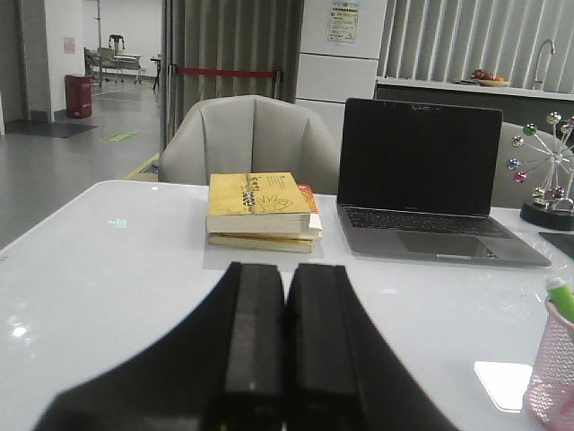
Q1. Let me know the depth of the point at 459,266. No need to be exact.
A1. 65 cm

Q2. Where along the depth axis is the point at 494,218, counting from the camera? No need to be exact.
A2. 89 cm

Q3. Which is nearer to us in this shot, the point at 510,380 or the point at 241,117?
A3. the point at 510,380

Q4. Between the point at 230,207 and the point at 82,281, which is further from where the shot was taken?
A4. the point at 230,207

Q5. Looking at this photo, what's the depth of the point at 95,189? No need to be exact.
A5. 86 cm

